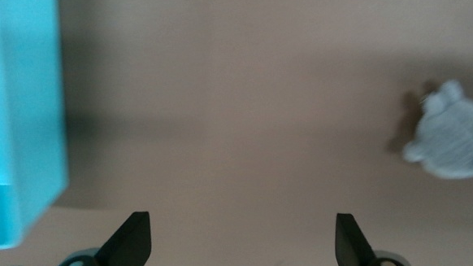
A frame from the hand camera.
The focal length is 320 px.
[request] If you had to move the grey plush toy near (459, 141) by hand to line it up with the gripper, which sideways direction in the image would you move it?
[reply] Left.
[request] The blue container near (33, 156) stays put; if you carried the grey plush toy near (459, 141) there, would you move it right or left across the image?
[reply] Left.
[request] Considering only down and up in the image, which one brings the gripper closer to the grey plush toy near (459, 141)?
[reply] Up.
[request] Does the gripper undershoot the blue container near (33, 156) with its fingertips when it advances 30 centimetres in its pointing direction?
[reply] No.
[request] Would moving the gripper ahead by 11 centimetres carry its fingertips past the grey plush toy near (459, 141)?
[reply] No.
